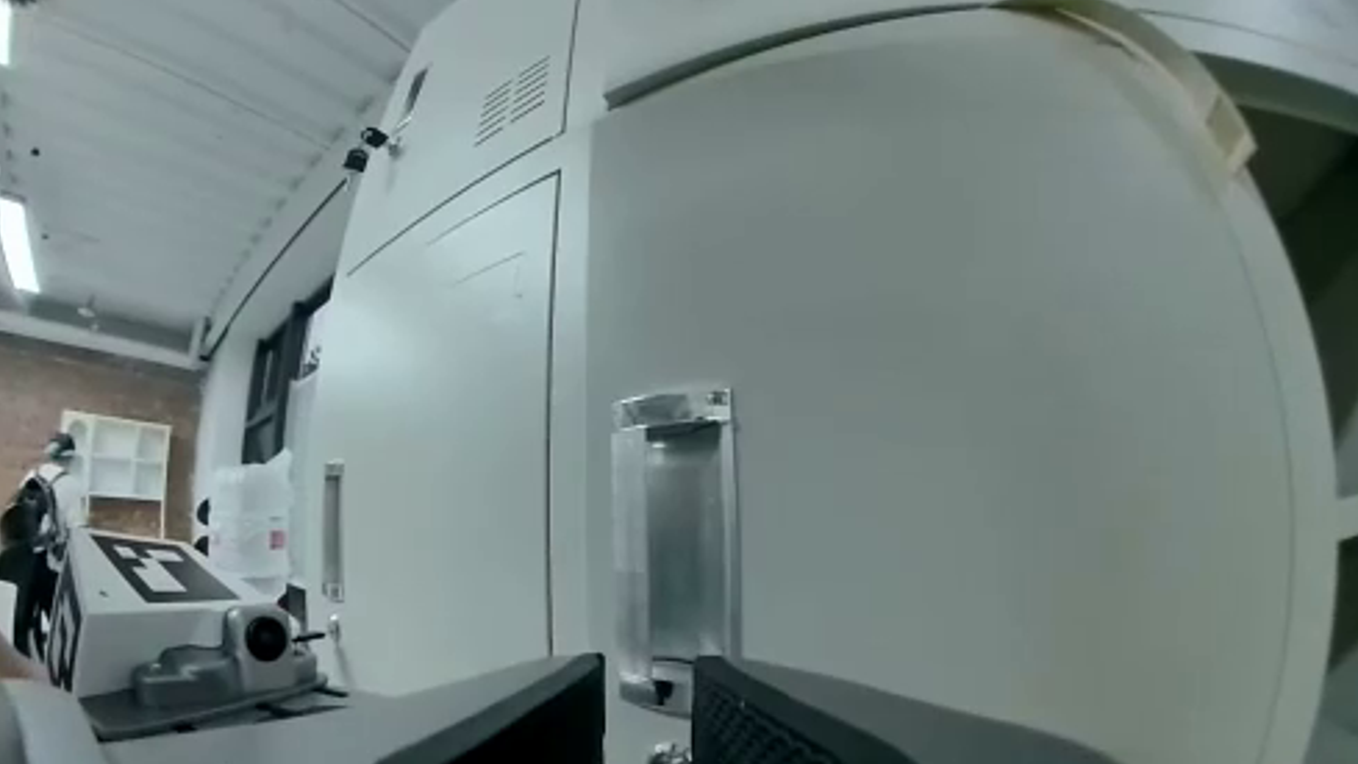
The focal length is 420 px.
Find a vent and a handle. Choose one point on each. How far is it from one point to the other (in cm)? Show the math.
Vent: at (509, 101), depth ≈ 24.2 cm
Handle: at (676, 584), depth ≈ 13.5 cm
Gap in the image plane ≈ 31.0 cm
Depth gap = 24.2 - 13.5 = 10.7 cm
Distance = √(gap in the image plane² + depth gap²) = √(31.0² + 10.7²) = 32.8 cm
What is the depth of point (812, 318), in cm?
12.9
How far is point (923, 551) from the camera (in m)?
0.106
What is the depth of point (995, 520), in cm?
9.8
